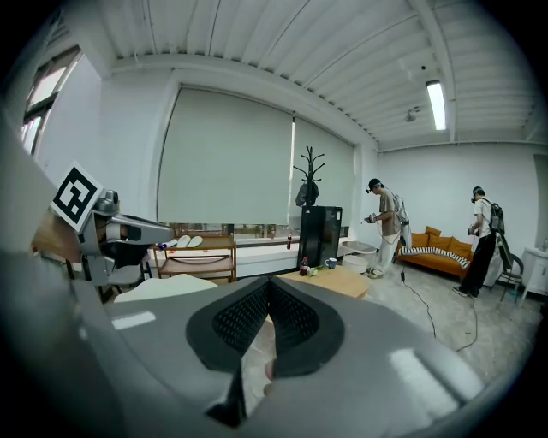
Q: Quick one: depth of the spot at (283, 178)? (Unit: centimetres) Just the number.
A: 181.2
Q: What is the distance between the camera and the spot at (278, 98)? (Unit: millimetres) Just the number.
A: 1522
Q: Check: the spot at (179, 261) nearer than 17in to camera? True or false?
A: False
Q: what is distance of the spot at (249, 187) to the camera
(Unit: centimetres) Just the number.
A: 162.0
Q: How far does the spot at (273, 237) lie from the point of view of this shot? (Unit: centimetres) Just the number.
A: 197.0
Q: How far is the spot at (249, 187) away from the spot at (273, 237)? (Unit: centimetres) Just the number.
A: 83.8
